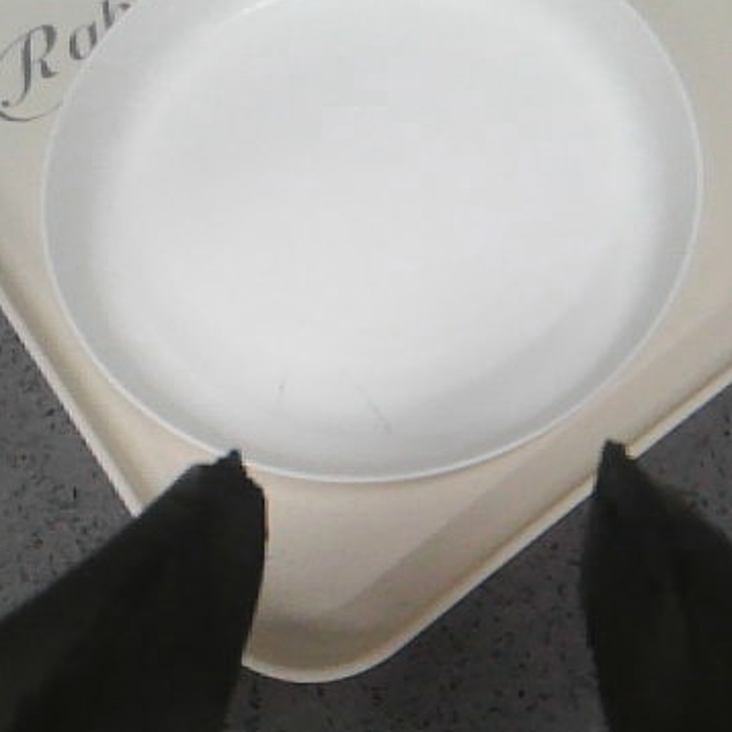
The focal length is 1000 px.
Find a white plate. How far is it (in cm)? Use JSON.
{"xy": [372, 197], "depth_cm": 30.0}
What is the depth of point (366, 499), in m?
0.263
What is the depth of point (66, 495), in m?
0.270
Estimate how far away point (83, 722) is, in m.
0.076
